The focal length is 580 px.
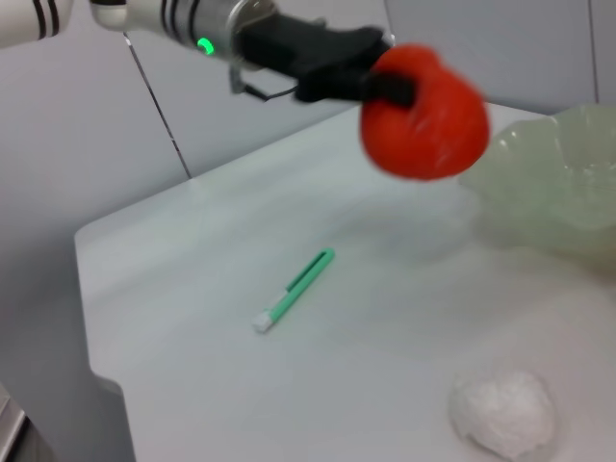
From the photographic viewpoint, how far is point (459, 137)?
374 millimetres

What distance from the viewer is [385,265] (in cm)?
54.6

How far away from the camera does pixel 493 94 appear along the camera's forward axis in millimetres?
820

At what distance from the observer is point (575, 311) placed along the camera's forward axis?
42.2 centimetres

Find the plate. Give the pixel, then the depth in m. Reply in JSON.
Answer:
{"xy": [549, 182], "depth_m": 0.566}

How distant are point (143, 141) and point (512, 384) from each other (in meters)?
0.70

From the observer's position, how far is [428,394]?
395mm

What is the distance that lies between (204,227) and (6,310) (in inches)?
14.52

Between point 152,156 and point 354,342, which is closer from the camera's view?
point 354,342

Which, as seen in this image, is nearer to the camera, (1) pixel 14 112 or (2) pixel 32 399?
(1) pixel 14 112

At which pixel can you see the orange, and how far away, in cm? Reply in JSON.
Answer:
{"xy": [423, 110], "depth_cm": 37.6}

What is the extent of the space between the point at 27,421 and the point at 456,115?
1.77 m

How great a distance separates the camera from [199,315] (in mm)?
567

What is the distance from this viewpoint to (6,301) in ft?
2.87

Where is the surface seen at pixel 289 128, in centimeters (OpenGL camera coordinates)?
(-4.2, 17.4, -97.0)

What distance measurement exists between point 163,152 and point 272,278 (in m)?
0.41

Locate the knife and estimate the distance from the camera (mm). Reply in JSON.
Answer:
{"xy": [294, 290], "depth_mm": 538}

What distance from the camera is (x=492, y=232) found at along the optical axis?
1.777 ft

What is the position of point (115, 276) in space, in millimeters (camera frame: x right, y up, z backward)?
(-237, -52, -696)

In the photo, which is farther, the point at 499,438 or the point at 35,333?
the point at 35,333
